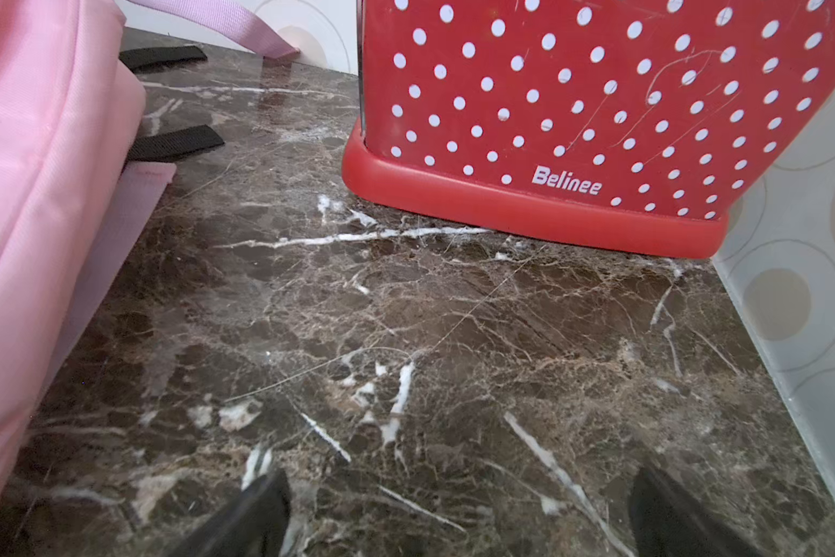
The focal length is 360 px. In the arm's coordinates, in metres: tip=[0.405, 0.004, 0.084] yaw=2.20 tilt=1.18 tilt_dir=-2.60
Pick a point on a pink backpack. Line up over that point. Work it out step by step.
Pink backpack: at (45, 101)
Where the gripper would land: (427, 536)
Error right in the picture ≈ -0.172 m
Error up in the picture ≈ 0.121 m
Picture right, in the arm's axes = (cos(yaw), sin(yaw)) = (cos(2.20), sin(2.20)) = (-0.589, 0.808)
Picture up, in the arm's axes = (-sin(yaw), cos(yaw)) = (-0.808, -0.589)
Move = error right · picture right + error up · picture up = -0.172 · (-0.589, 0.808) + 0.121 · (-0.808, -0.589) = (0.004, -0.210) m
Goal = tip + move = (0.405, 0.004) + (0.004, -0.210) = (0.409, -0.206) m
Distance to move = √(0.004² + (-0.210)²) = 0.210 m
Lined up already (within 0.02 m)? 0.210 ≥ 0.02, so no
